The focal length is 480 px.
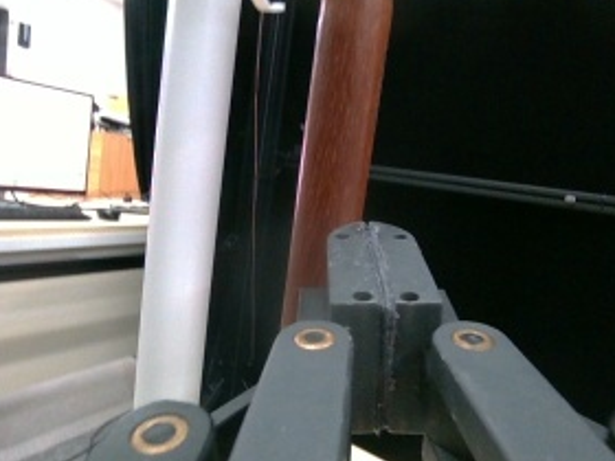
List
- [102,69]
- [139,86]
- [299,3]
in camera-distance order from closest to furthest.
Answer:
1. [299,3]
2. [139,86]
3. [102,69]

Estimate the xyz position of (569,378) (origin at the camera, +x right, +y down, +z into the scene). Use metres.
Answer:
(0.602, 0.340, 1.068)

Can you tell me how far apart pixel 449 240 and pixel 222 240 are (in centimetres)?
64.9

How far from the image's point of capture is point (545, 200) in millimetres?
1081

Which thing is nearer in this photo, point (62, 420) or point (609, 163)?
point (609, 163)

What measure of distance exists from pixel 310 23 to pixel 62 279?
3.489ft

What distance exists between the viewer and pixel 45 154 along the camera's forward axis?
62.13 inches

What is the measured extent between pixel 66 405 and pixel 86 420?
8.8cm

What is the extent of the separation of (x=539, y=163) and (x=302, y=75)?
0.701 m

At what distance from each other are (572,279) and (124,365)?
165.6 centimetres

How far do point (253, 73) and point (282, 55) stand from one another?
9.5cm

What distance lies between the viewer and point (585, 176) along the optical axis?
1.039 metres

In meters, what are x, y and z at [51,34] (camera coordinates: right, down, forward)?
(-1.965, -1.512, 3.705)

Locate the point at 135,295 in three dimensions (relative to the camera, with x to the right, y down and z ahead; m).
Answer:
(-0.603, 0.227, 1.685)

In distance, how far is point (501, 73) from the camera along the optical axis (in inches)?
44.16

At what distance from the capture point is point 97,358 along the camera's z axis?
5.274 feet

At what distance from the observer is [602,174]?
101.9cm

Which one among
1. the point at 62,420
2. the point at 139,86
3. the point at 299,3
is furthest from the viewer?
the point at 139,86

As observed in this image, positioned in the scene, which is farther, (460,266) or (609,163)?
(460,266)

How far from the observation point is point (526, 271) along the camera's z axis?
1.117 m

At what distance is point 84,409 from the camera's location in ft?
5.642

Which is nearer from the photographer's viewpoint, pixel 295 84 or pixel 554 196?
pixel 554 196

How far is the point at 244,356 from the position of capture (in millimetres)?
1525
